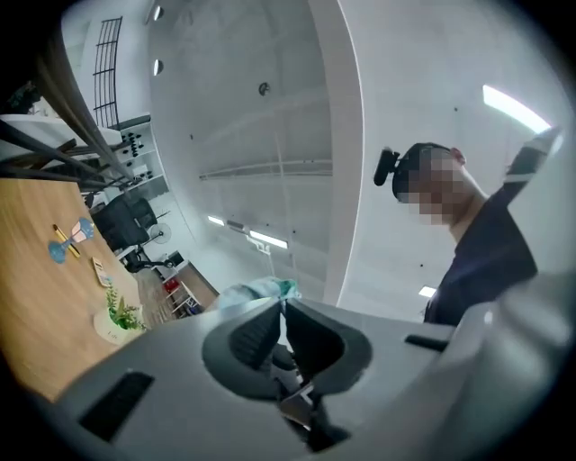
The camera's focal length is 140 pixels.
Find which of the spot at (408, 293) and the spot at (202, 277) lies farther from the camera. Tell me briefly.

The spot at (202, 277), I'd say.

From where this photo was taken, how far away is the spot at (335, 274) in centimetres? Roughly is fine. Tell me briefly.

It's roughly 146 centimetres from the lens.

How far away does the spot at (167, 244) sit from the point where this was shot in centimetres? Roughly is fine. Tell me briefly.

The camera is 414 centimetres from the spot at (167, 244).

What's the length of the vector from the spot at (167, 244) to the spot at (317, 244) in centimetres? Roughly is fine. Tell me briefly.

Close to 528 centimetres.

